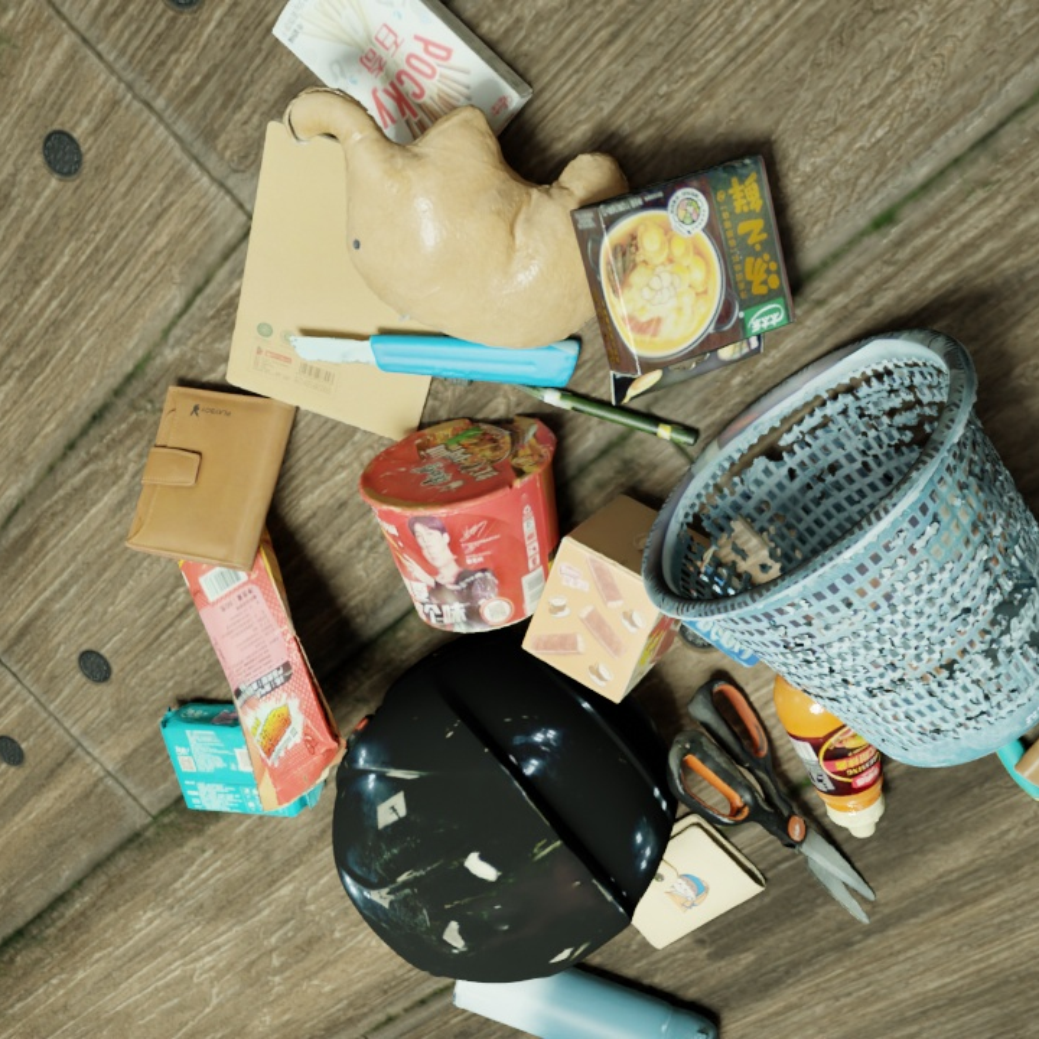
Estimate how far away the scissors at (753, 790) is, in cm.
96.4
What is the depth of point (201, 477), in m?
0.978
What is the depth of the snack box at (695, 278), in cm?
80.1
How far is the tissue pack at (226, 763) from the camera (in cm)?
113.8
